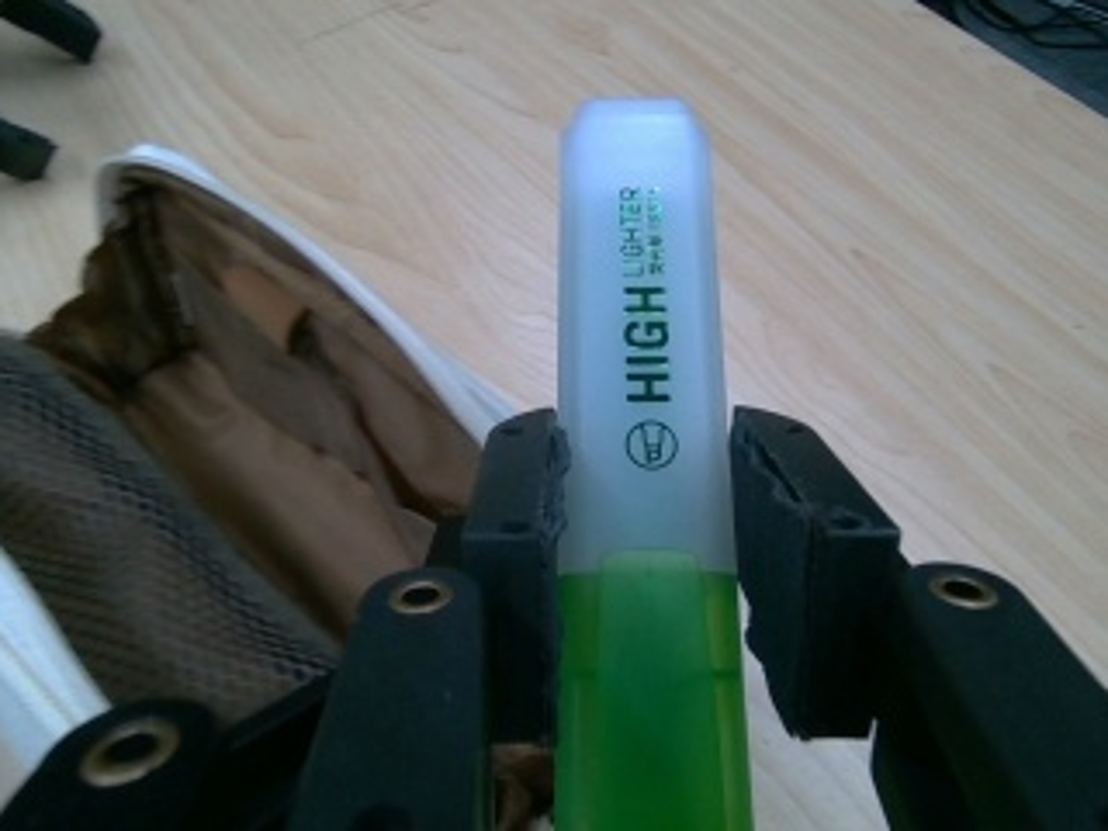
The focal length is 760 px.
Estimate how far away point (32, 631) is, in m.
0.149
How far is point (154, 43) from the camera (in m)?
0.388
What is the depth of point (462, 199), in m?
0.338
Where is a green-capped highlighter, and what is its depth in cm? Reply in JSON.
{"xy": [656, 746], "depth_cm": 7.3}
